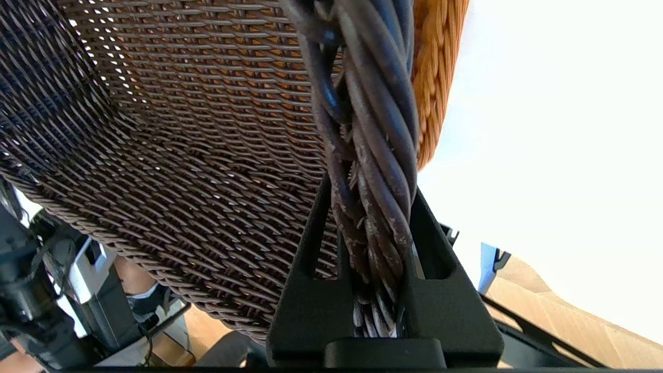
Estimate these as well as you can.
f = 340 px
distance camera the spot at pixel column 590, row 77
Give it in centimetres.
26.6cm
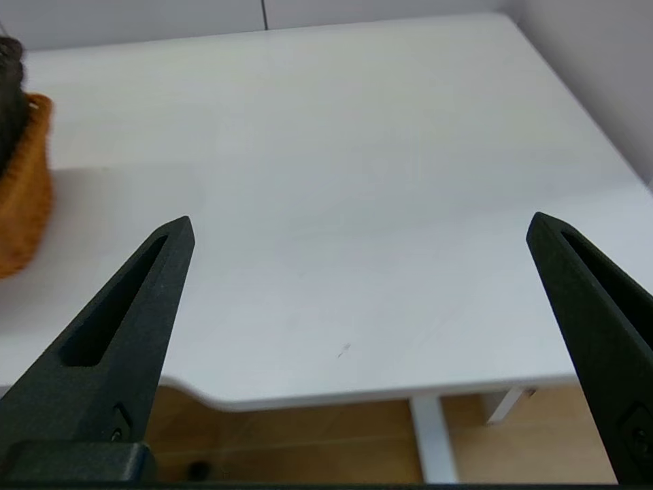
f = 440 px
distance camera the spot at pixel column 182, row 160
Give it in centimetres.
53.9cm
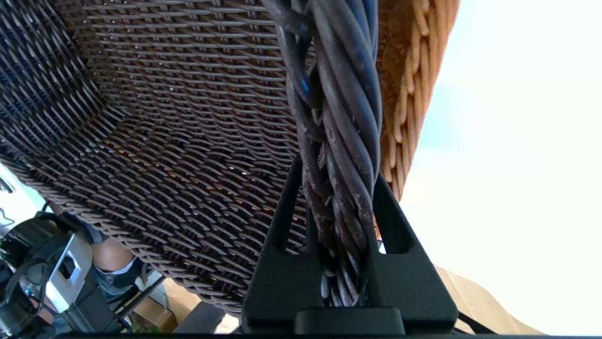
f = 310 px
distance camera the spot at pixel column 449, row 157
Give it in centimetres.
30.1cm
